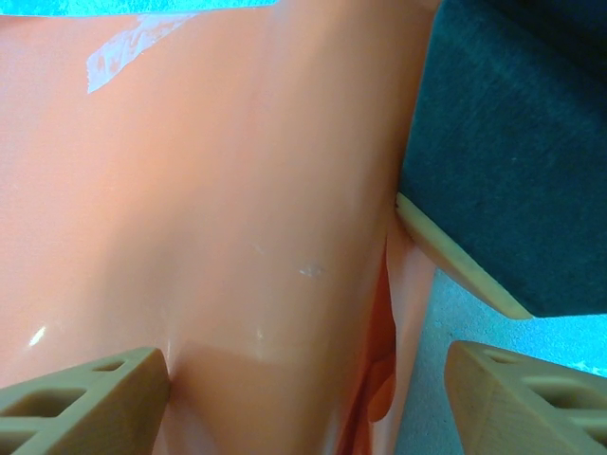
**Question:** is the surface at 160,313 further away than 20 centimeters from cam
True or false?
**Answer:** False

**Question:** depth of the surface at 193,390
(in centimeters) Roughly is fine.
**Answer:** 9

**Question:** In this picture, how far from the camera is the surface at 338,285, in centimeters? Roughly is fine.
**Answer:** 8

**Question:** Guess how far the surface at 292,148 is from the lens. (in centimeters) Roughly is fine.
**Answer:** 9

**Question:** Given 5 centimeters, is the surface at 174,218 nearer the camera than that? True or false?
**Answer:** False

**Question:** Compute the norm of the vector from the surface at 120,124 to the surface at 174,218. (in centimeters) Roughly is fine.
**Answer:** 4

